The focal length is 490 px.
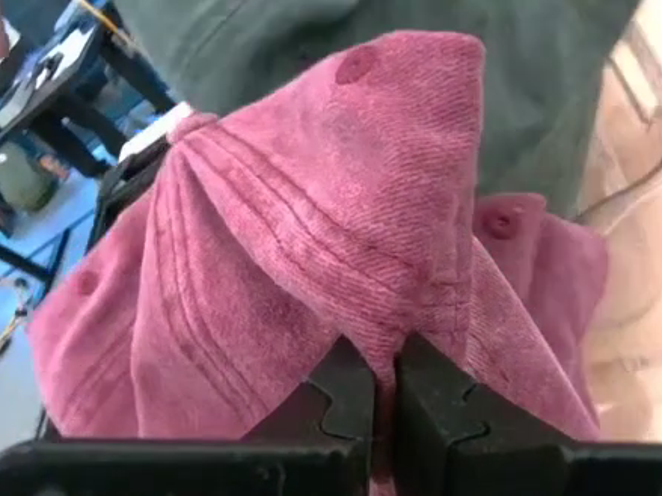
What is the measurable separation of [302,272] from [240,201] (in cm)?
2.5

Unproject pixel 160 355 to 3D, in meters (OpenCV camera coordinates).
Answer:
(-0.042, 0.027, 0.120)

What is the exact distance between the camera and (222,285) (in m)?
0.116

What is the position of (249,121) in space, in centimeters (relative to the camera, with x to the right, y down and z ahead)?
(-2.0, -3.2, 12.2)

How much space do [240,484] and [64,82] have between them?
198.5 centimetres

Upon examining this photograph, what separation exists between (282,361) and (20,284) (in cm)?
353.8

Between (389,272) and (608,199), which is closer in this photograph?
(389,272)

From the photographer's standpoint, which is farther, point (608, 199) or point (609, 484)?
point (608, 199)

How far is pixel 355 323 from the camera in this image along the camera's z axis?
0.299 ft

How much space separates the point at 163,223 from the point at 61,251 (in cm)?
330.7

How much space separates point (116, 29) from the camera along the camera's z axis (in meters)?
1.906

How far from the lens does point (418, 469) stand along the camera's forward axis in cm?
6.8

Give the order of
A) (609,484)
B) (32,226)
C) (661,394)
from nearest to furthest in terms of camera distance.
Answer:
1. (609,484)
2. (661,394)
3. (32,226)

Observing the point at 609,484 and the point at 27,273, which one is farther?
the point at 27,273

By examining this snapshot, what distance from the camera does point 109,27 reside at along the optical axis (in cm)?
189.8

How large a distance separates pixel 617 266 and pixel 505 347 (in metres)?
0.181

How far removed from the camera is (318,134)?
10.7 centimetres

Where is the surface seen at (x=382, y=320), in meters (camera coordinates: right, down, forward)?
(0.009, 0.013, 0.090)

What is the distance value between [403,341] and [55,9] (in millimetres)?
3116

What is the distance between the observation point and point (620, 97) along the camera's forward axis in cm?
31.0

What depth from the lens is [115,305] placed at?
0.440 ft

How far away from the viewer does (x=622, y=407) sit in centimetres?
21.8

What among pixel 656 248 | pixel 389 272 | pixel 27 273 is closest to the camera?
pixel 389 272
